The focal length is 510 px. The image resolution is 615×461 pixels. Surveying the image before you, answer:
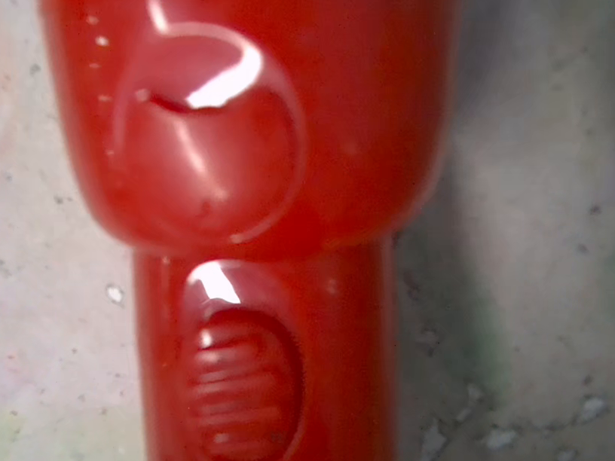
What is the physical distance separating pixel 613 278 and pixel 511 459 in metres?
0.036

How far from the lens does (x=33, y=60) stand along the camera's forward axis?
87 millimetres

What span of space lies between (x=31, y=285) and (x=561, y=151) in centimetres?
9.9

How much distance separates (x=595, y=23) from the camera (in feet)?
0.262

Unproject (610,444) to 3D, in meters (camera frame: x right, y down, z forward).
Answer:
(0.054, 0.036, 0.095)

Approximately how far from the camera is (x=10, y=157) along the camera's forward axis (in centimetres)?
9.2

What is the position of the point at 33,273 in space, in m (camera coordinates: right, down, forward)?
(-0.055, 0.008, 0.097)

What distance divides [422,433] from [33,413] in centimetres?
8.2

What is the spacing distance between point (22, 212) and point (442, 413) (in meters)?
0.087

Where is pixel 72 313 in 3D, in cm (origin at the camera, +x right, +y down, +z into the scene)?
(-4.8, 1.6, 9.8)

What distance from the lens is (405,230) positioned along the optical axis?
0.089 meters

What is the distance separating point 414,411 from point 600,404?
32 millimetres

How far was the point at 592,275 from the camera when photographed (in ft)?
0.290

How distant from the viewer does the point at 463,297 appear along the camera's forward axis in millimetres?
91

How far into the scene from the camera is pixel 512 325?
9.1cm

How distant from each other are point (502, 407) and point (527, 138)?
0.045 metres

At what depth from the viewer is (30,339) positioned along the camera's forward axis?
10.1 cm

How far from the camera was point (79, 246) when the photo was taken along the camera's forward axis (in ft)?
0.311
